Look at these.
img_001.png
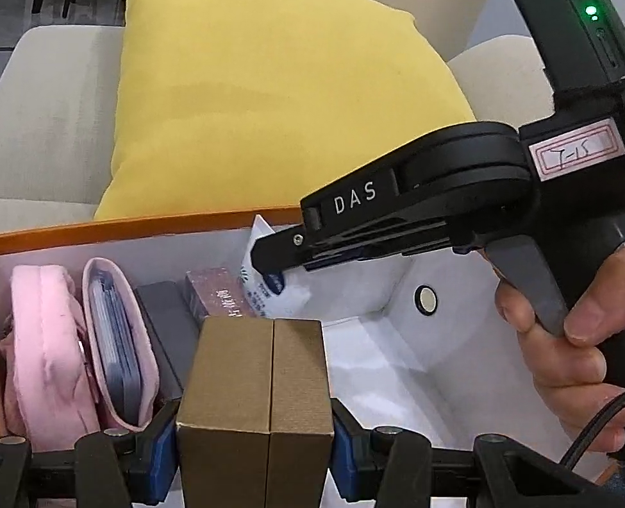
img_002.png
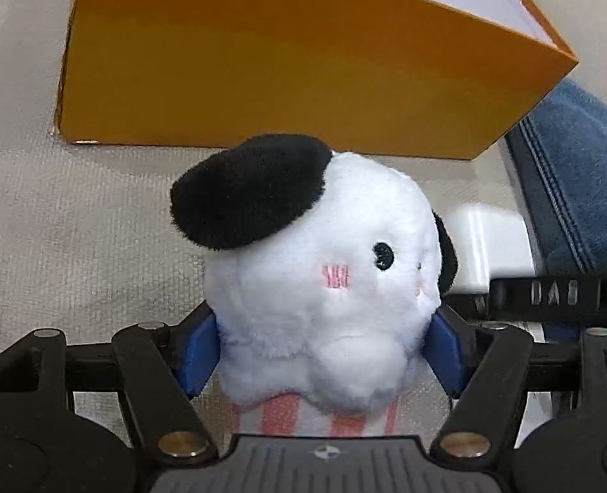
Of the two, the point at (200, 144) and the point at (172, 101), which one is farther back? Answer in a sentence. Out of the point at (200, 144) and the point at (172, 101), the one further from the camera is the point at (200, 144).
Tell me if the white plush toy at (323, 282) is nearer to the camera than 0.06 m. no
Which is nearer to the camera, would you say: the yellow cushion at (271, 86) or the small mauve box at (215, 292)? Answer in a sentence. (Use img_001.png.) Looking at the yellow cushion at (271, 86) and the small mauve box at (215, 292), what sits nearer the lens is the small mauve box.
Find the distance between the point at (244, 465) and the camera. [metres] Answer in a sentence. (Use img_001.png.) The range from the camera to the point at (244, 465) is 0.114 m.
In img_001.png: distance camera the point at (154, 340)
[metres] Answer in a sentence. Relative to the camera, the point at (154, 340) sits at a depth of 0.226 m.
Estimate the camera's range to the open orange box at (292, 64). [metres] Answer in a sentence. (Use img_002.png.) Measured from the camera, the open orange box at (292, 64) is 0.199 m away.
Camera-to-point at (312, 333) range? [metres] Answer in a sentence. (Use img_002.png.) The point at (312, 333) lies at roughly 0.113 m from the camera.
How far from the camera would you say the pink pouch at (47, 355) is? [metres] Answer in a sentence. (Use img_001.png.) The pink pouch at (47, 355) lies at roughly 0.158 m from the camera.
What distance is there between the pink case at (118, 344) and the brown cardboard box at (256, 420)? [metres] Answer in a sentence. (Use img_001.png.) The brown cardboard box at (256, 420) lies at a distance from the pink case at (118, 344) of about 0.106 m.
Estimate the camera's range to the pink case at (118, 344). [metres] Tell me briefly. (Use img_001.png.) The pink case at (118, 344) sits 0.193 m from the camera.
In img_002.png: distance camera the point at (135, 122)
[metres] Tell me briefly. The point at (135, 122) is at a depth of 0.210 m.
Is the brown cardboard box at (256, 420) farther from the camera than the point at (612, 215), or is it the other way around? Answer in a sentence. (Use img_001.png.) Measured from the camera, the farther of the brown cardboard box at (256, 420) and the point at (612, 215) is the point at (612, 215).
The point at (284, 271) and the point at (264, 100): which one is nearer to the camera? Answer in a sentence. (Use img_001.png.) Between the point at (284, 271) and the point at (264, 100), the one that comes first in depth is the point at (284, 271).
